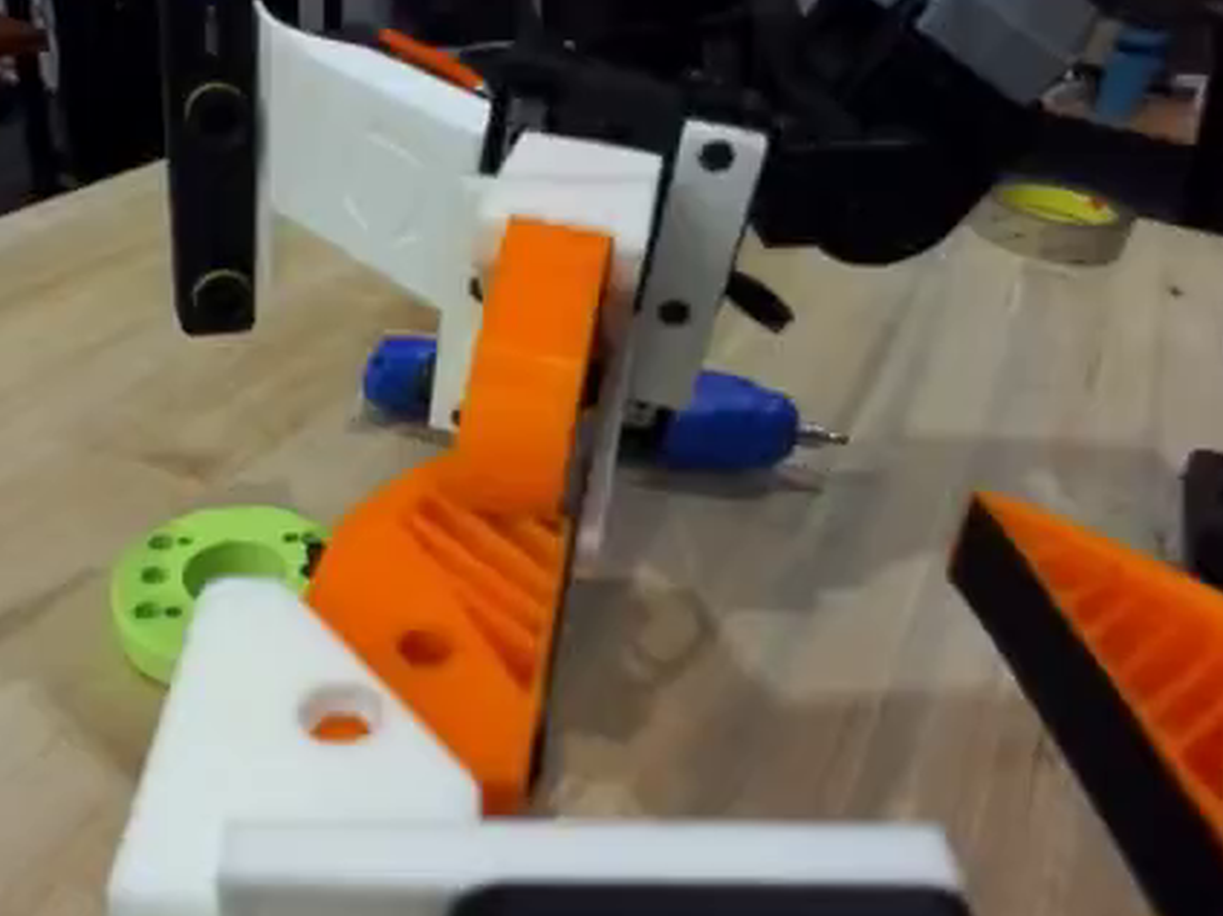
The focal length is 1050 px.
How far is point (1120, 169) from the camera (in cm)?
188.8
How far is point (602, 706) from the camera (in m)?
0.38
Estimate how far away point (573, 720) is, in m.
0.37
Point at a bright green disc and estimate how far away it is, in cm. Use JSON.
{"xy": [241, 538], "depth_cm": 40.6}
